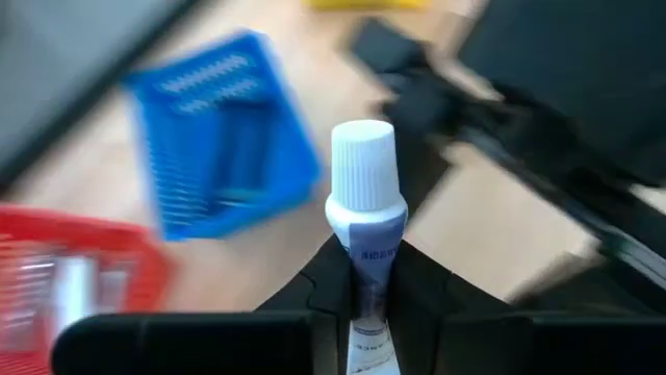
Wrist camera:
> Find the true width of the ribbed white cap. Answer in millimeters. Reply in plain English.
To fit around the ribbed white cap, the fingers should spread 15 millimeters.
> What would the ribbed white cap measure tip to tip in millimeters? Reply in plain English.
The actual length of the ribbed white cap is close to 22 millimeters.
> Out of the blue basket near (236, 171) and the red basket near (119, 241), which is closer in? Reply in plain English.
Between the red basket near (119, 241) and the blue basket near (236, 171), the nearer to the camera turns out to be the red basket.
